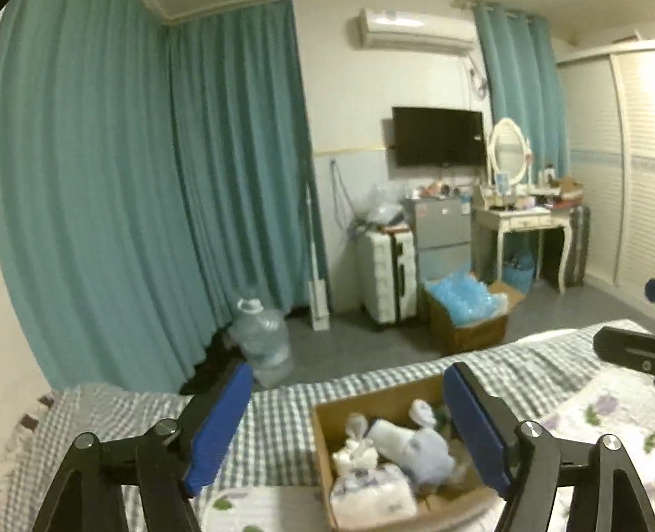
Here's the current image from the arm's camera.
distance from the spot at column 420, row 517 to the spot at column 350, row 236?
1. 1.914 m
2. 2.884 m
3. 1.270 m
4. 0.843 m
1

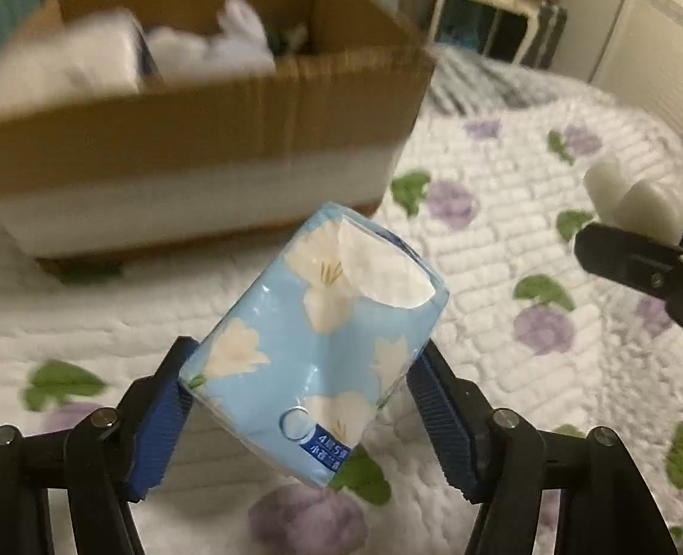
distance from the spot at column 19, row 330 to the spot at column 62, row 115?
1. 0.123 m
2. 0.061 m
1

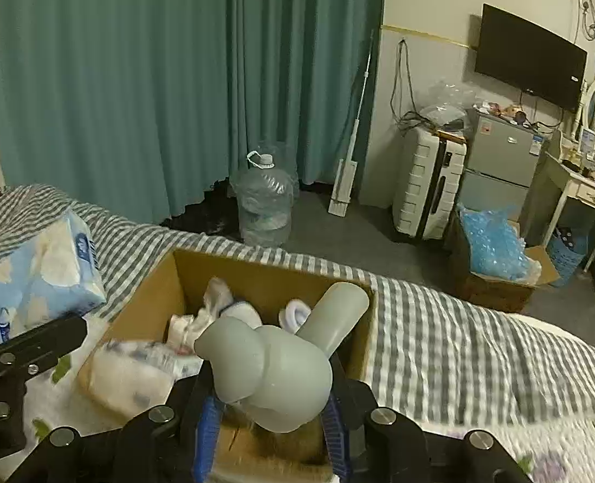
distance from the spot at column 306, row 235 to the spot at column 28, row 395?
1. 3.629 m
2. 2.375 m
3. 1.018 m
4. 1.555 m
4

